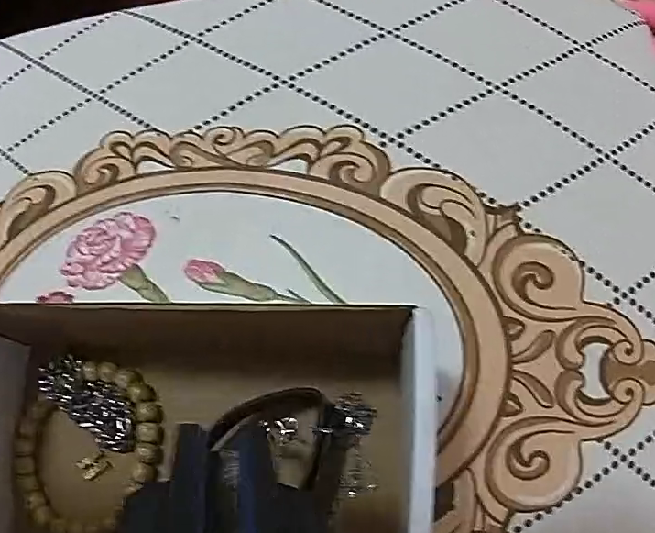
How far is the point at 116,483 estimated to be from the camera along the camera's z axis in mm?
212

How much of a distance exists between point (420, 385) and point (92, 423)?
0.145 m

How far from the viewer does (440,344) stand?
224 mm

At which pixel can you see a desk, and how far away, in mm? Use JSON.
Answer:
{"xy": [546, 116], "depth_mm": 254}

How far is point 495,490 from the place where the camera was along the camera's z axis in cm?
20.3

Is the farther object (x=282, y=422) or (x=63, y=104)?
(x=63, y=104)

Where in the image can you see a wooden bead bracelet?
(42, 474)

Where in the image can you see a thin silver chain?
(359, 471)

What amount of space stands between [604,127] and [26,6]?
3.706ft

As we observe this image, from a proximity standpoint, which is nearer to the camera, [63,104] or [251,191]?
[251,191]

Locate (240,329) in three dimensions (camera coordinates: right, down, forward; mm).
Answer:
(-29, 21, 188)

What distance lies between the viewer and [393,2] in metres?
0.286

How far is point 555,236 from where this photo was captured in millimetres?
234

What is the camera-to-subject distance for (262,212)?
250 mm

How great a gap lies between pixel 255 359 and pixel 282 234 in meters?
0.057

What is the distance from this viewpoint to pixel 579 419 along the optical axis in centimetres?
20.8

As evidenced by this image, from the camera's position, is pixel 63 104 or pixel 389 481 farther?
pixel 63 104

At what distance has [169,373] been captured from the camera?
0.225 m

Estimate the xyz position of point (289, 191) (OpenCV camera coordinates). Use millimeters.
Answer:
(-16, -34, 253)

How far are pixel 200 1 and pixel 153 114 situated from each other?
83 millimetres
